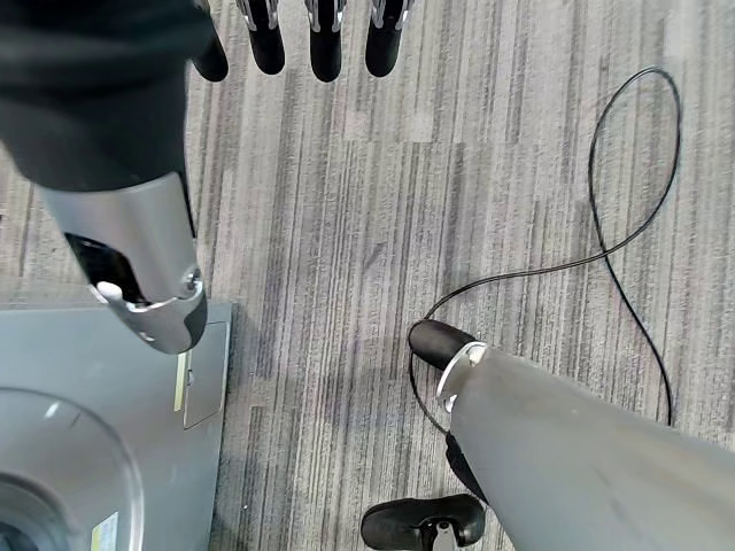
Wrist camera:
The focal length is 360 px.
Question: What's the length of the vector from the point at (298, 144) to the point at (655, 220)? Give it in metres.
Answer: approximately 0.596 m

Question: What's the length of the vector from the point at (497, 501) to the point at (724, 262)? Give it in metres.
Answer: approximately 0.646 m

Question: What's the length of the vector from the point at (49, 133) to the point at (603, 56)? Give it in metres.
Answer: approximately 0.822 m

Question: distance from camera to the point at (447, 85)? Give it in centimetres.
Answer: approximately 62.3 cm

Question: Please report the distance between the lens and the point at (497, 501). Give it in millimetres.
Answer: approximately 186 mm

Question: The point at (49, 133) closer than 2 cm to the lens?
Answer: no

